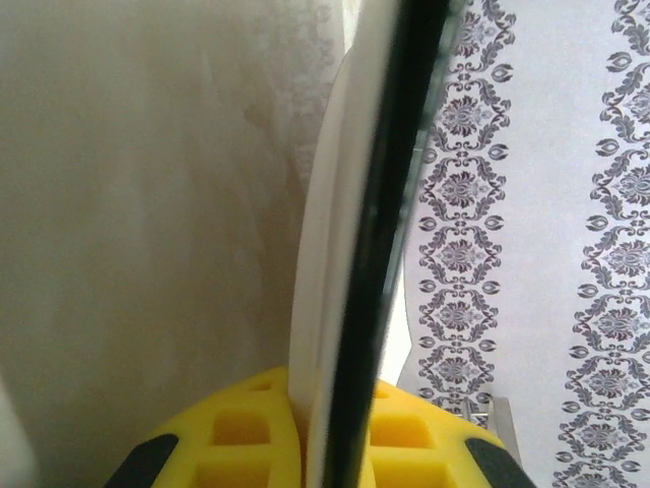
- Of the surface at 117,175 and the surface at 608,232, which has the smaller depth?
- the surface at 117,175
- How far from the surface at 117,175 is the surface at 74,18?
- approx. 2.4 cm
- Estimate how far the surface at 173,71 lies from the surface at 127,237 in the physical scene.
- approx. 3.7 cm
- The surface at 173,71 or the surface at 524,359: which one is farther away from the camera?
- the surface at 524,359
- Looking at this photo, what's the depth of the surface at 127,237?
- approx. 7.2 cm
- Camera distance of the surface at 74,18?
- approx. 6.1 cm
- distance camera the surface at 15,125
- approx. 5.3 cm
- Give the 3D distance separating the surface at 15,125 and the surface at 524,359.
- approx. 41.2 cm
